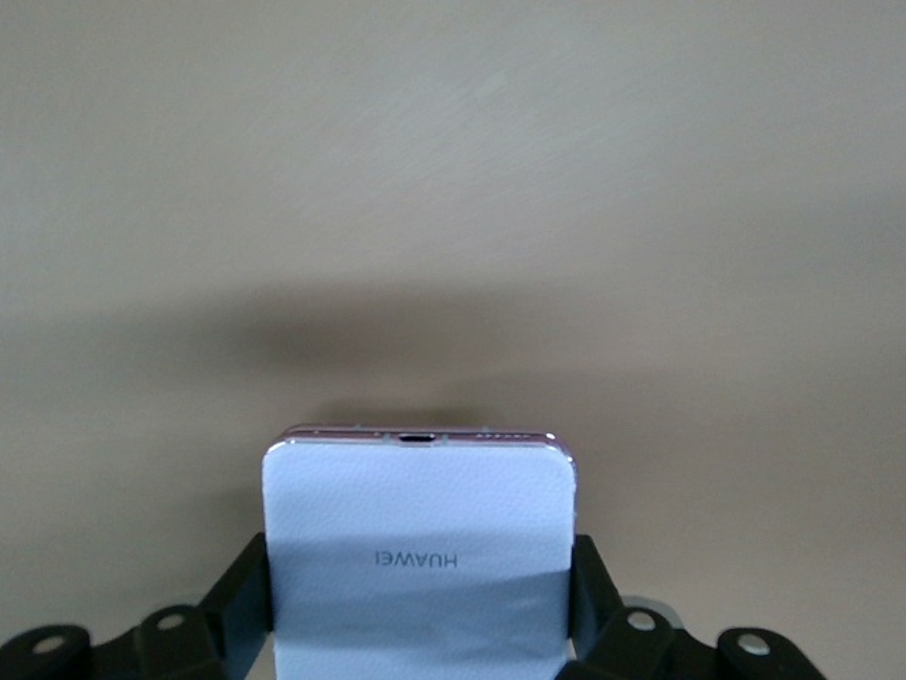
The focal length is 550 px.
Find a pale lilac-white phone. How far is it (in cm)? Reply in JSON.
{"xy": [419, 544], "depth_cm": 12.9}
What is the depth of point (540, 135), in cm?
17.9
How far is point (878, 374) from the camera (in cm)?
20.8
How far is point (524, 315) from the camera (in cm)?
19.1
